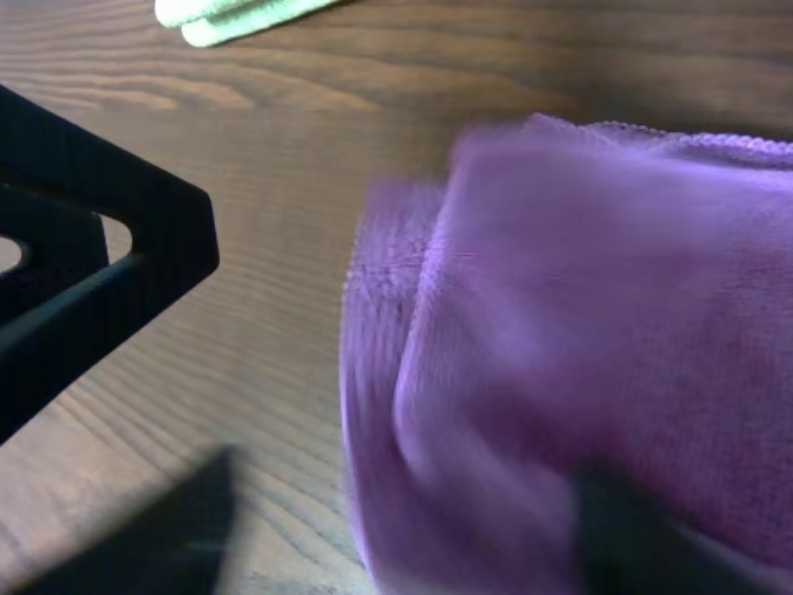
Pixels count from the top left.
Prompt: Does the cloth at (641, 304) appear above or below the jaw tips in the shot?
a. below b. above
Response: b. above

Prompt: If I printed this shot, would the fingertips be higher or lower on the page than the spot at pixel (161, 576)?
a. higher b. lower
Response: a. higher

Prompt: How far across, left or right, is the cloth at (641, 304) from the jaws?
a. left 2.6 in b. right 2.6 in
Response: b. right 2.6 in

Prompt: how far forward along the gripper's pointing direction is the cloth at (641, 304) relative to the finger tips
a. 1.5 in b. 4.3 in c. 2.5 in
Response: c. 2.5 in

